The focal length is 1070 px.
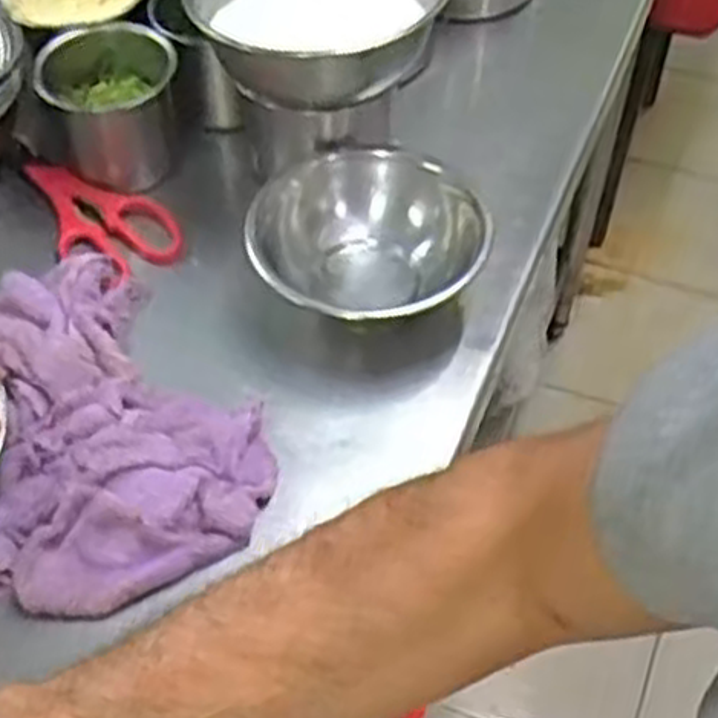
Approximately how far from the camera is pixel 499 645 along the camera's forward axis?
0.372 metres

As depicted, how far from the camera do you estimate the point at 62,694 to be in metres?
0.356

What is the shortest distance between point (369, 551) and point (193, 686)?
76 millimetres

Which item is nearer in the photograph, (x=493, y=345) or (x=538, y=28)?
(x=493, y=345)

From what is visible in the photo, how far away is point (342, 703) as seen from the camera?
1.189 ft

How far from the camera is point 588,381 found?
1.825m

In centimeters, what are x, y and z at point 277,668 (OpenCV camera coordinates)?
(-2.7, 10.5, 35.3)

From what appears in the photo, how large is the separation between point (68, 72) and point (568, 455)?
0.605 m

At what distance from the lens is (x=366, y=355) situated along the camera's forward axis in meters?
0.754

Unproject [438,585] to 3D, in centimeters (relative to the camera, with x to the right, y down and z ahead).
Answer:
(2.7, 7.6, 35.5)

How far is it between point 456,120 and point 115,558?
0.504 meters

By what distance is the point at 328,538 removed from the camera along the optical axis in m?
0.376

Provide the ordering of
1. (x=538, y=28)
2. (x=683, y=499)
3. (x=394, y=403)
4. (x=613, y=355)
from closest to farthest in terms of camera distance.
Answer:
(x=683, y=499)
(x=394, y=403)
(x=538, y=28)
(x=613, y=355)

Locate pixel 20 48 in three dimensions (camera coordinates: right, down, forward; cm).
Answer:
(-24.4, -22.0, 79.4)

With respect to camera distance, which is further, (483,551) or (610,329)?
(610,329)

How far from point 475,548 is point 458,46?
676mm

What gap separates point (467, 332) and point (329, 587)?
15.05 inches

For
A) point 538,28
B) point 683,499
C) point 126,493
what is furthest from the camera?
point 538,28

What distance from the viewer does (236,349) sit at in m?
0.743

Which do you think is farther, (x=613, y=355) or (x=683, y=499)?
(x=613, y=355)

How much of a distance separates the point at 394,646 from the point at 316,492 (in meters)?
0.290

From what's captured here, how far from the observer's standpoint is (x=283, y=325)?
2.502 feet

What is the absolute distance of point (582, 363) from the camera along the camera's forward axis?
1.846 metres
